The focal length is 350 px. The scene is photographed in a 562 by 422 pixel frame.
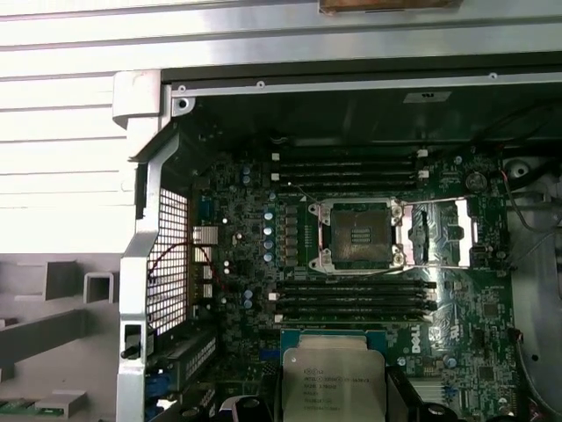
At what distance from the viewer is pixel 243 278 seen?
0.345 meters

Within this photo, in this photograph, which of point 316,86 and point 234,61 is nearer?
point 316,86

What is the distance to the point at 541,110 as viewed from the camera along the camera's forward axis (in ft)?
0.824

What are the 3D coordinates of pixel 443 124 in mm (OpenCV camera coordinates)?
(133, -75, 284)

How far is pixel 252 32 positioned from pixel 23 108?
0.278m

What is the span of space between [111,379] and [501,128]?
443 millimetres

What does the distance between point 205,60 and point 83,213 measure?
215mm

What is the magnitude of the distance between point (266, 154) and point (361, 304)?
0.175 metres

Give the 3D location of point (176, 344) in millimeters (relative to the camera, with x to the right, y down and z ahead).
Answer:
(-82, 100, 271)

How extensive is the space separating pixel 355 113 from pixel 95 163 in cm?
28.7

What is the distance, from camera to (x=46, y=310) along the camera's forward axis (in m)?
0.359

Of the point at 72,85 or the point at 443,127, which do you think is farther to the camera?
the point at 72,85

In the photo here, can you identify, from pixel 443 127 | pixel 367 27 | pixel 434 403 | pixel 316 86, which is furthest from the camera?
pixel 367 27

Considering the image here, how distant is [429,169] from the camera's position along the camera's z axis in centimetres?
34.4

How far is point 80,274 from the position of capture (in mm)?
371

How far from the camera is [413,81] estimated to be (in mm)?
206

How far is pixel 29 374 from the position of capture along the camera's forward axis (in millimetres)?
355

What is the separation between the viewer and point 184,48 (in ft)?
1.289

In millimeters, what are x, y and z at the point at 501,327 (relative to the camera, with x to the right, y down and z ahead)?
(211, 106, 329)

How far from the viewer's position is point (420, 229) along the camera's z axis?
337 mm

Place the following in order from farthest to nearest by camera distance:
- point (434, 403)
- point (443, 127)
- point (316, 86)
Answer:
point (443, 127) > point (316, 86) > point (434, 403)

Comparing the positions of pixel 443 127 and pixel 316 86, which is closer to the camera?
pixel 316 86
